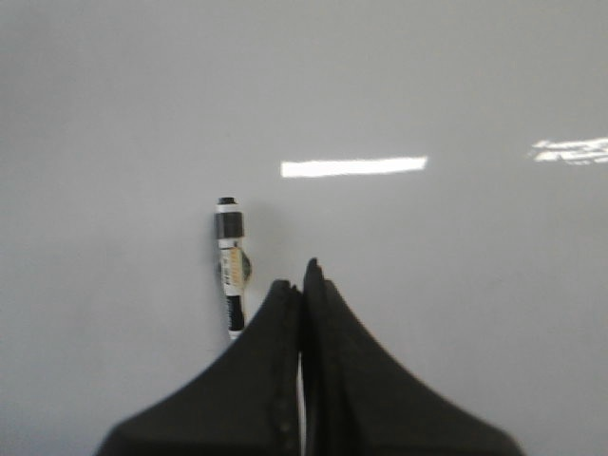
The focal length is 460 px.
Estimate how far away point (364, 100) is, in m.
0.427
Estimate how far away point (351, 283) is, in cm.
42.5
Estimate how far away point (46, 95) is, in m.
0.409
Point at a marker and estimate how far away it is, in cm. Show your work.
Position in the image: (235, 266)
Edges: (220, 269), (249, 266)
Size in pixels = sqrt((249 - 220)**2 + (269 - 266)**2) = 29 px
True size ~ 2.6 cm
Distance from the camera = focal length * true size / size in pixels = 460 * 2.6 / 29 = 41.2 cm
